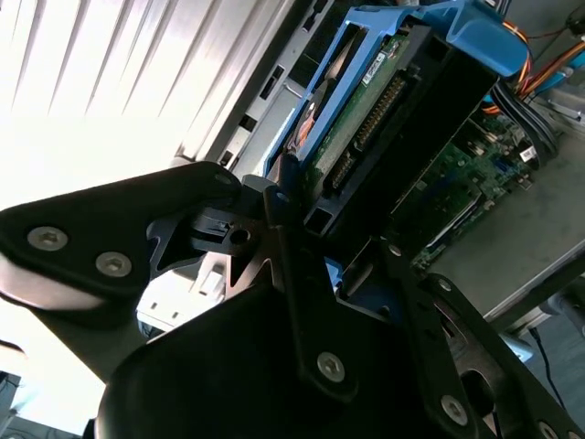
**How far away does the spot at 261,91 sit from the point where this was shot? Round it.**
0.27 m from the camera.

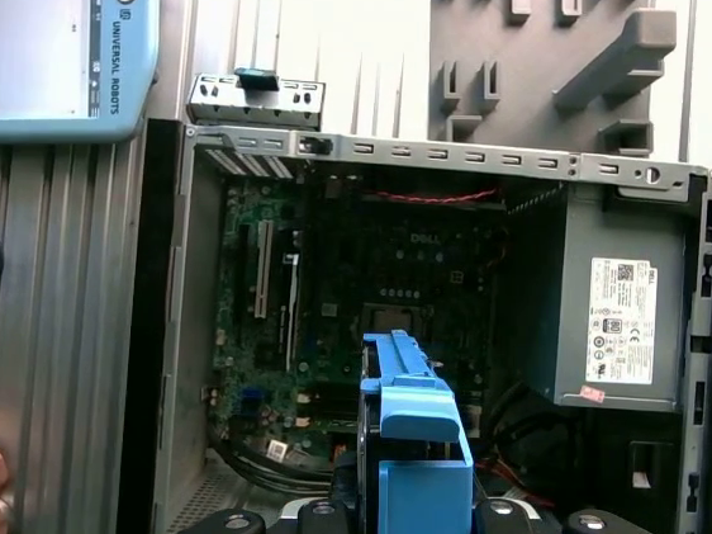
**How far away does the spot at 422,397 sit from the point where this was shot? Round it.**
0.11 m from the camera.

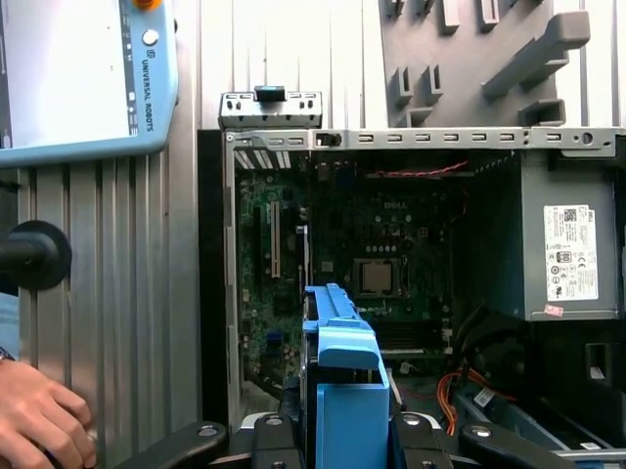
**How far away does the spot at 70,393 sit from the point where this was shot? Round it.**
0.45 m from the camera.

